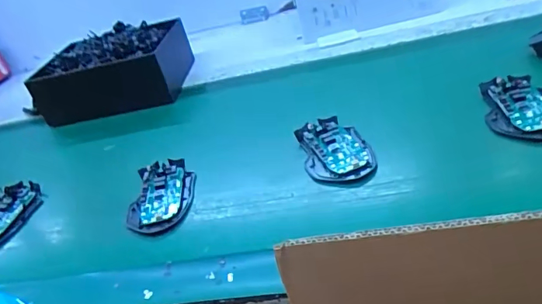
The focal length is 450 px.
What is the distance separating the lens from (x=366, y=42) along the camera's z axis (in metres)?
0.762

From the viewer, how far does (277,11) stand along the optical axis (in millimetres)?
1051

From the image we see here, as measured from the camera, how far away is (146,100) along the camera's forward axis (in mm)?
771

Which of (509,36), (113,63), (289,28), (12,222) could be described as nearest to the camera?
(12,222)

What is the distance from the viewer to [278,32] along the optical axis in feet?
3.345

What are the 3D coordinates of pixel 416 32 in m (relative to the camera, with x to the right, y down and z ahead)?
(0.236, -0.193, 0.730)

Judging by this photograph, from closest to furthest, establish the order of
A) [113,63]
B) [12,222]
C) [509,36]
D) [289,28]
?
[12,222] < [509,36] < [113,63] < [289,28]

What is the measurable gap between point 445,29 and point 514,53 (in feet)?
0.402

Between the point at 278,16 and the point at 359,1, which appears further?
the point at 278,16

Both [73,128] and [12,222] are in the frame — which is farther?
[73,128]

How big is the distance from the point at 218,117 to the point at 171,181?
0.731ft

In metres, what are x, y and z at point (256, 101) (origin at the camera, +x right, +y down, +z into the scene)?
(-0.023, -0.080, 0.712)

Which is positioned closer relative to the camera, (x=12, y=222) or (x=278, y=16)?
(x=12, y=222)

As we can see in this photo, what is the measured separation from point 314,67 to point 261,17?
387 millimetres

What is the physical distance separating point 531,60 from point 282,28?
1.855ft

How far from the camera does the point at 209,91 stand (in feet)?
2.505

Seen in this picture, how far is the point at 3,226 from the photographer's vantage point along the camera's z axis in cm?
55.7

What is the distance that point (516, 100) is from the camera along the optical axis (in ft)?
1.593

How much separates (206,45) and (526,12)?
62.9 centimetres

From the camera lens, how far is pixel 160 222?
1.585ft

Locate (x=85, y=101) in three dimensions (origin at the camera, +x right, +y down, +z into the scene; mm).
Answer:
(-327, -88, 791)

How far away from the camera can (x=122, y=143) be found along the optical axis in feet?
2.277

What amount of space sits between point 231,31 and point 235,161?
45.4 cm
